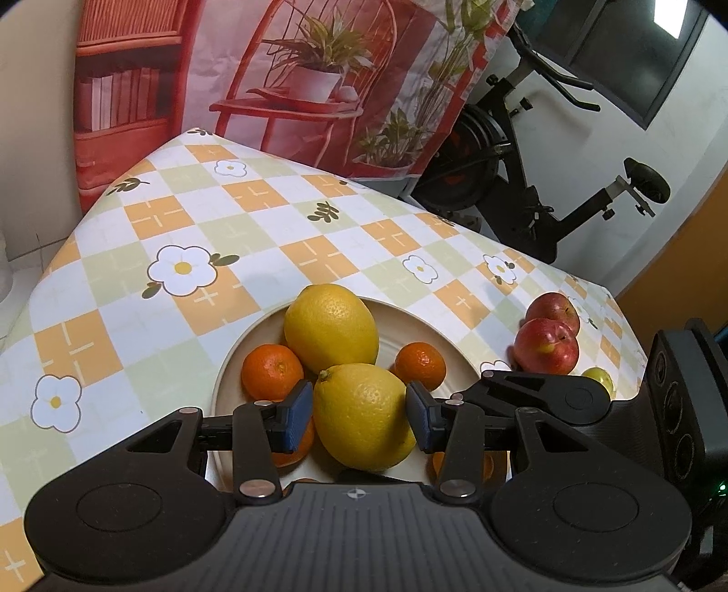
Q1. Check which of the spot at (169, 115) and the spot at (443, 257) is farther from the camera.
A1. The spot at (169, 115).

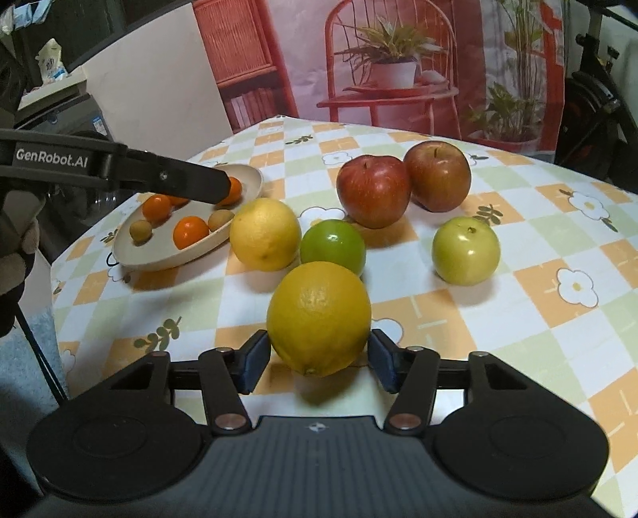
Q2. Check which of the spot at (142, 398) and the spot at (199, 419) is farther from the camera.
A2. The spot at (199, 419).

